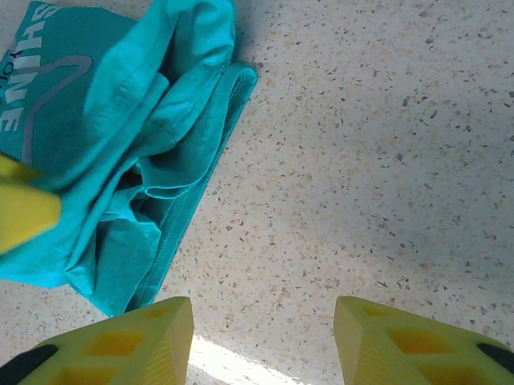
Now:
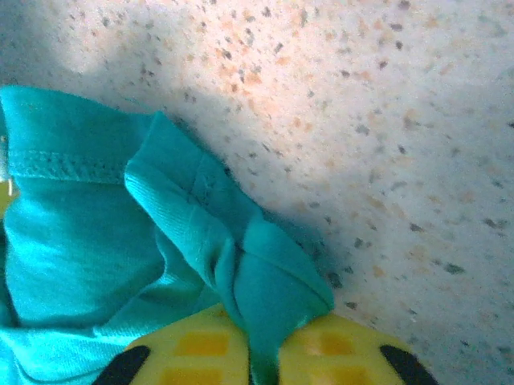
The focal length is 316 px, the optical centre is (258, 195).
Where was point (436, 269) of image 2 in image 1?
[293, 45]
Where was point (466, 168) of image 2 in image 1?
[297, 13]
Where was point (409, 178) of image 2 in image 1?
[282, 21]
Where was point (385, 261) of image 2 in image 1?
[277, 50]
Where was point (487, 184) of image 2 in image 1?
[303, 15]
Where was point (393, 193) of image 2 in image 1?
[277, 27]
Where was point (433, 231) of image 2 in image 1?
[290, 34]
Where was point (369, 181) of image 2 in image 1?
[270, 26]
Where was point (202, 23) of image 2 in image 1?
out of view
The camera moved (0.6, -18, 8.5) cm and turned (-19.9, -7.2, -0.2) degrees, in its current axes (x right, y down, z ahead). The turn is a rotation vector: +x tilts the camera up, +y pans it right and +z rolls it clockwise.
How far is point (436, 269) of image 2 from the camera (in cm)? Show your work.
Match in image 1: (293, 45)
Lens distortion: small
Corrected for the turn = (293, 45) rotated by (19.9, 7.2, 0.2) degrees = (352, -131)
Shift in y = -131 - 269 = -400 px
Pixels from centre = -131 - 195 = -326 px
Depth = (focal length * move down - pixels from centre * move ahead) / shift = (316 * (-18) - (-326) * 8.5) / (-400) = (-5688 - (-2771)) / (-400) = -2917 / (-400) = 7.3 cm
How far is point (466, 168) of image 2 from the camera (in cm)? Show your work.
Match in image 1: (297, 13)
Lens distortion: small
Corrected for the turn = (297, 13) rotated by (19.9, 7.2, 0.2) degrees = (361, -189)
Shift in y = -189 - 168 = -357 px
Pixels from centre = -189 - 195 = -384 px
Depth = (focal length * move down - pixels from centre * move ahead) / shift = (316 * (-18) - (-384) * 8.5) / (-357) = (-5688 - (-3264)) / (-357) = -2424 / (-357) = 6.8 cm
